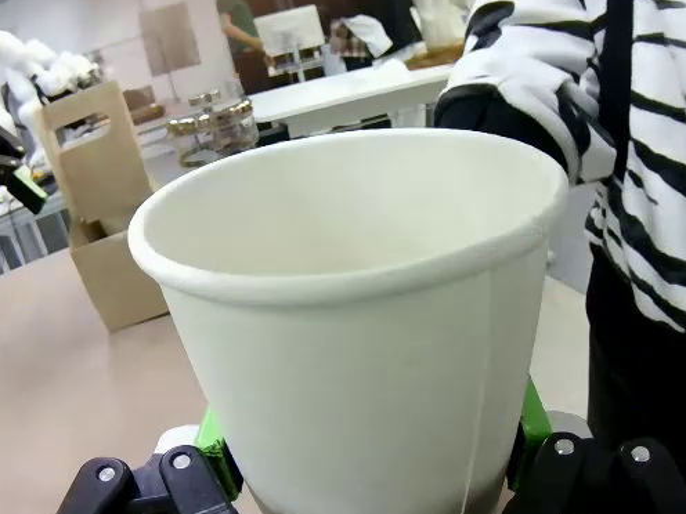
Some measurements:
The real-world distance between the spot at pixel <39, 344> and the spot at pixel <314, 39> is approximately 15.5 feet.
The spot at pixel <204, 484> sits 0.3 feet from the camera.
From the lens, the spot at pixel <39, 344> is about 1.5 feet away.
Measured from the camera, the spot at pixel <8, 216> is 5.5 feet away.
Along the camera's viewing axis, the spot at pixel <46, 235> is 6.4 feet out.
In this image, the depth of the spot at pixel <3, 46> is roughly 5.2 feet.
